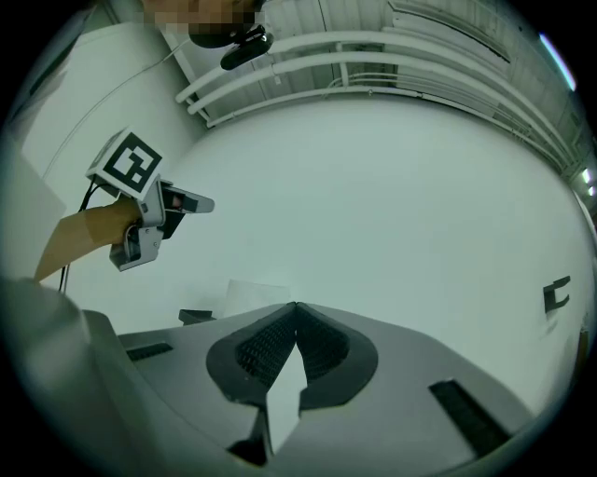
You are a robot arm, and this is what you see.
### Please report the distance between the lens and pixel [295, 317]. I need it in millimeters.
Pixel [295, 317] sits about 101 millimeters away.

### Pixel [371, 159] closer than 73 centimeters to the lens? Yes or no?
Yes.

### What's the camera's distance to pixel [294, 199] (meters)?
It's roughly 0.389 meters from the lens.

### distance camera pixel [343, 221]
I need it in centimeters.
I'd say 32.7 centimeters.

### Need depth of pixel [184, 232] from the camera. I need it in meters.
Close to 0.438 meters.

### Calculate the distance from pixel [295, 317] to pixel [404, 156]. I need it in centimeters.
Best guess: 59.5 centimeters.

